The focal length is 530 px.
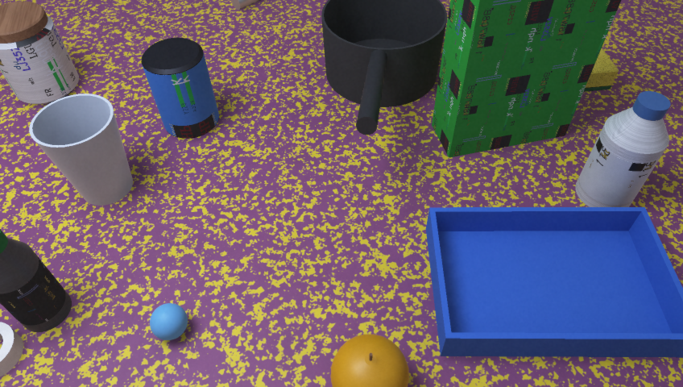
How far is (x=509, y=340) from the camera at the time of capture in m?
0.471

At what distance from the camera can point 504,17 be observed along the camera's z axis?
52.6 cm

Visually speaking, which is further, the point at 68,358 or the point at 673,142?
the point at 673,142

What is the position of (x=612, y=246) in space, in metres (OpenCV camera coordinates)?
(0.294, 0.057, 0.572)

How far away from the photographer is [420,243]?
1.910 ft

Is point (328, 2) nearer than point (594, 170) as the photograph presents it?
No

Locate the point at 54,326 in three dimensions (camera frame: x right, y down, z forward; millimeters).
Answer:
(-285, 132, 523)

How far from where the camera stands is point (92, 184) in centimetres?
59.1

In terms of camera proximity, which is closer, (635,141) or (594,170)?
(635,141)

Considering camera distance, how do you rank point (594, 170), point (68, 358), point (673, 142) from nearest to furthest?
1. point (68, 358)
2. point (594, 170)
3. point (673, 142)

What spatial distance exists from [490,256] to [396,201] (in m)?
0.125

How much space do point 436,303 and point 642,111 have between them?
0.277 m

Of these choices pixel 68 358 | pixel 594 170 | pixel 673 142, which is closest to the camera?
pixel 68 358

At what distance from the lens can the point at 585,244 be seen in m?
0.574

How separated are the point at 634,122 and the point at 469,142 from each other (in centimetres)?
18.4

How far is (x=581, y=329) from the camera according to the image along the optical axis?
0.510 meters

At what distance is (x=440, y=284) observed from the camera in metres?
0.505

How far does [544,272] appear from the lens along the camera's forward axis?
552mm

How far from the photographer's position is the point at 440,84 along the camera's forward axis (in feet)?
2.125

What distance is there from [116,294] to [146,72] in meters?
0.261

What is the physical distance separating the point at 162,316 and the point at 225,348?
2.63 inches

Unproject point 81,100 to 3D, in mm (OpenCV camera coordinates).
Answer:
(-292, -105, 593)

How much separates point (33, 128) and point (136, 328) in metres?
0.239
